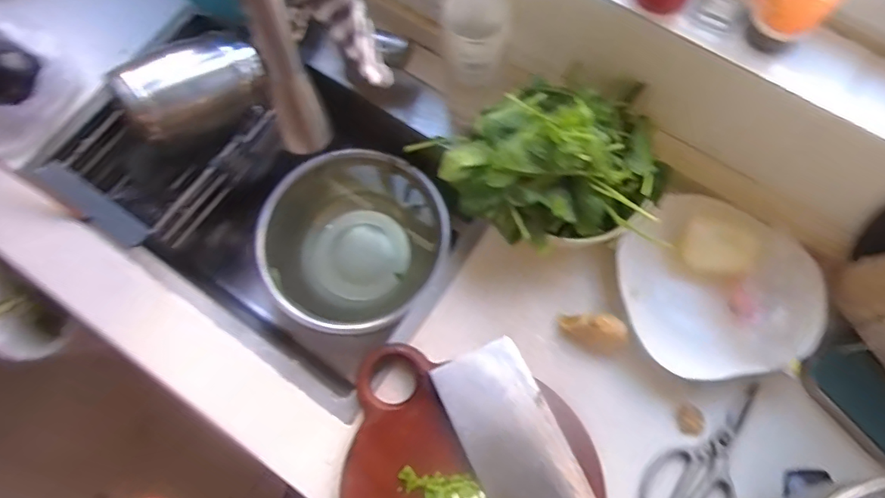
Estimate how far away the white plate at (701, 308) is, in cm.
64.7
